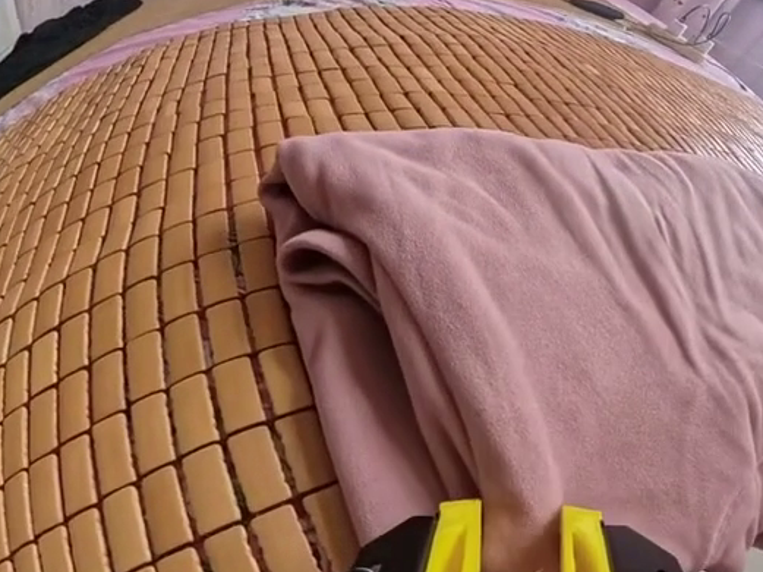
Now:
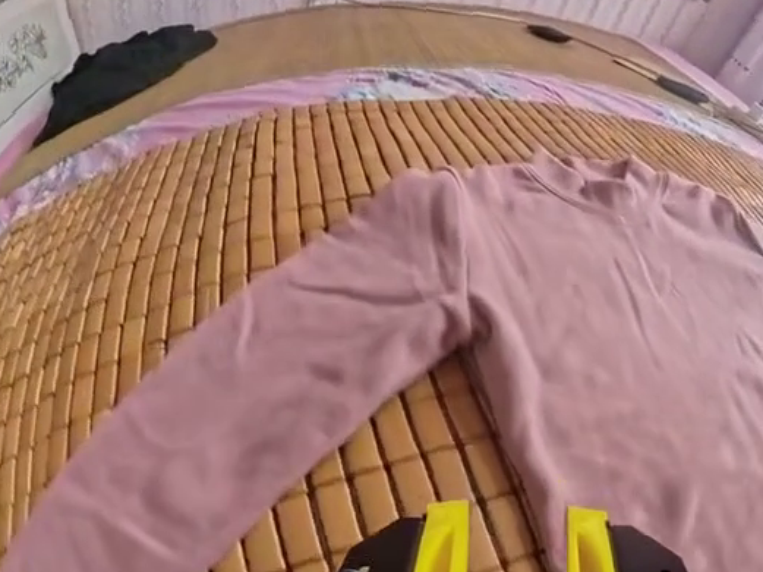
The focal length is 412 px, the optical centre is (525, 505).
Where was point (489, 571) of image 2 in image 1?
[226, 301]
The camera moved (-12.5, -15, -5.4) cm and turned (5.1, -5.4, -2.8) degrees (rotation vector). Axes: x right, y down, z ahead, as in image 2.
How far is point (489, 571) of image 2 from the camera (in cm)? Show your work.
Same point in image 1: (226, 301)
Lens distortion: too large to triangulate
Depth ≈ 26.2 cm
